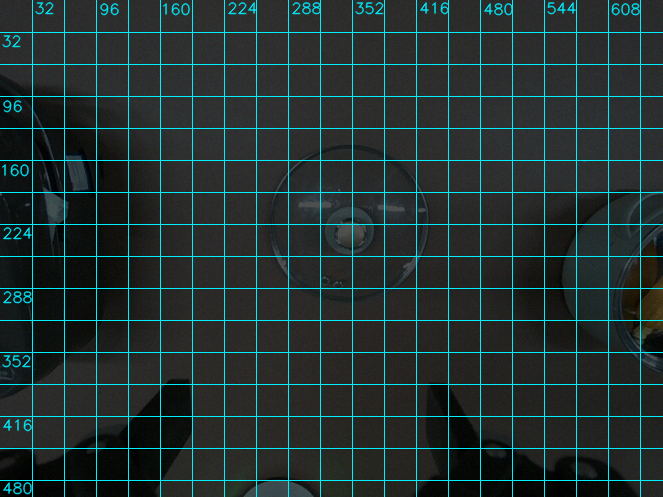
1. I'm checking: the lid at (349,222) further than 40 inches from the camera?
no
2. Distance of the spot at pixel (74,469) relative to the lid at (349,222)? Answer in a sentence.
Between the lid at (349,222) and the spot at pixel (74,469), the distance is 19.0 inches.
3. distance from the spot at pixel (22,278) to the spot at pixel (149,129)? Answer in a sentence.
A straight line from the spot at pixel (22,278) to the spot at pixel (149,129) would be 10.2 inches long.
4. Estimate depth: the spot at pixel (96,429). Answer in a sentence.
The spot at pixel (96,429) is at a depth of 26.7 inches.
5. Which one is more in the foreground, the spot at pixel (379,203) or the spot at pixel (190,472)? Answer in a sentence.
Weighing the spot at pixel (379,203) against the spot at pixel (190,472) for camera distance, the nearer is the spot at pixel (379,203).
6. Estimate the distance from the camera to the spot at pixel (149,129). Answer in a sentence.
In this image, the depth of the spot at pixel (149,129) is roughly 22.7 inches.
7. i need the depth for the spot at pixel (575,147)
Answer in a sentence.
By my estimate, the spot at pixel (575,147) is 23.5 inches from the camera.
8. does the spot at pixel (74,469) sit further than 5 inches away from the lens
no
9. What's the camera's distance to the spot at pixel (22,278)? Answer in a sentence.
Along the camera's viewing axis, the spot at pixel (22,278) is 17.3 inches out.
